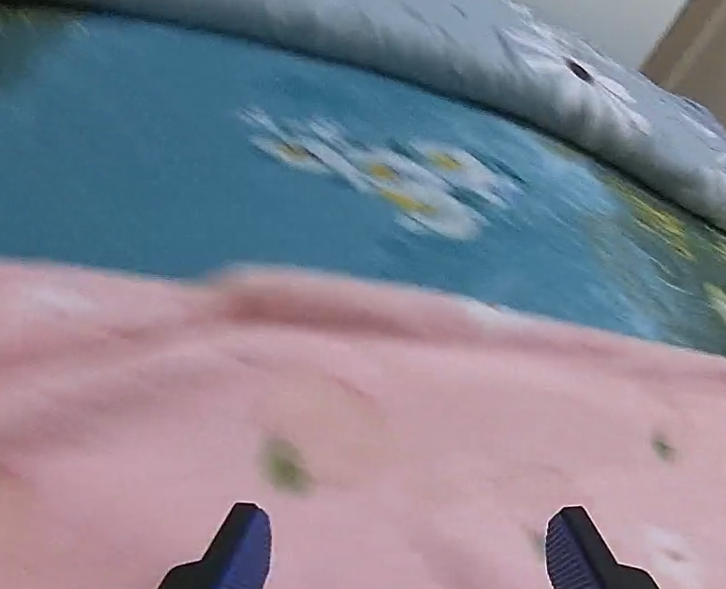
depth at the floral teal bedspread at (144, 167):
11.9 inches
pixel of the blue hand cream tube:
not visible
the point at (210, 147) distance from viewpoint:
13.4 inches
depth to the point at (650, 204):
23.2 inches
